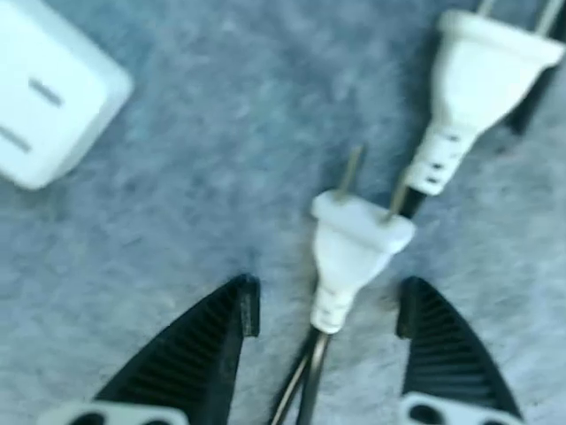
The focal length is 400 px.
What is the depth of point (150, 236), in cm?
10.8
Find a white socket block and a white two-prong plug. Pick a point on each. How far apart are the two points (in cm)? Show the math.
White socket block: at (53, 106), depth ≈ 7.8 cm
White two-prong plug: at (358, 240), depth ≈ 10.1 cm
Difference in the image plane ≈ 6.9 cm
Depth difference = 10.1 - 7.8 = 2.3 cm
Straight-line distance = √(difference in the image plane² + depth difference²) = √(6.9² + 2.3²) = 7.3 cm
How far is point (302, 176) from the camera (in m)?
0.101
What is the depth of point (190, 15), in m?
0.086
